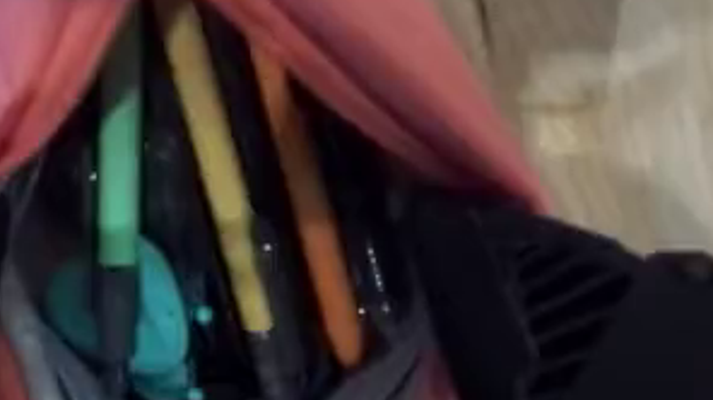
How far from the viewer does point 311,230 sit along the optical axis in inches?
8.61

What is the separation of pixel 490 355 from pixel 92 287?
108 millimetres

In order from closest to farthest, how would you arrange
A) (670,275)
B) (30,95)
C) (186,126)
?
(670,275) < (30,95) < (186,126)

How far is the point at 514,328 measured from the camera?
0.471 feet

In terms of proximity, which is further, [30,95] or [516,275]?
[30,95]

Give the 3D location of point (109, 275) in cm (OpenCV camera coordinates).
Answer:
(-6.1, 1.9, 21.3)

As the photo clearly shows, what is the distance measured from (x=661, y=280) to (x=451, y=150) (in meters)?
0.058

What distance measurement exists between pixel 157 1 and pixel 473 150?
80 mm

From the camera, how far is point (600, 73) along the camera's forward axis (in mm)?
252

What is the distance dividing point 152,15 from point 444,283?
0.094m

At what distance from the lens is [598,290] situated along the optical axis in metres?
0.149

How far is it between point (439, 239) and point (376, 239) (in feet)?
0.172

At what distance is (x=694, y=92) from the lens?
10.02 inches

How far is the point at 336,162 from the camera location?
219 millimetres

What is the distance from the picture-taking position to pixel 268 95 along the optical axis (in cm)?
21.2

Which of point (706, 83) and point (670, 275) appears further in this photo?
point (706, 83)

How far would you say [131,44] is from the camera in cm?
20.4

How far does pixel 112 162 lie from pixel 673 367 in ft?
0.431

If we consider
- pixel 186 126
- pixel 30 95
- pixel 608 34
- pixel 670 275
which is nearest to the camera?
pixel 670 275

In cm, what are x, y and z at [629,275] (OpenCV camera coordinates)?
(4.2, 1.2, 14.9)

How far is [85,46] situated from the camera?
190 millimetres

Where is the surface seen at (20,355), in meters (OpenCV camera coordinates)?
(-0.081, 0.038, 0.206)
